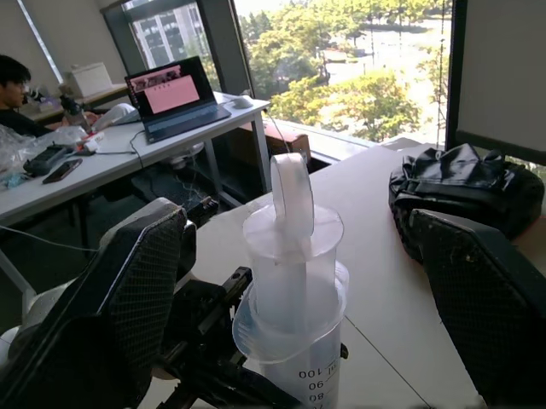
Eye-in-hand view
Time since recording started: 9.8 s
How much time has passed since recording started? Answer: 9.8 seconds have passed since recording started.
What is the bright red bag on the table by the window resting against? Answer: The bag on the table by the window is black, not bright red.
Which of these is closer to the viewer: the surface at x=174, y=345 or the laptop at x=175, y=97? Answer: the surface at x=174, y=345
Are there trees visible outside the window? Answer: Yes, there are.
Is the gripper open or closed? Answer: The gripper is open, with its two black fingers spread apart.
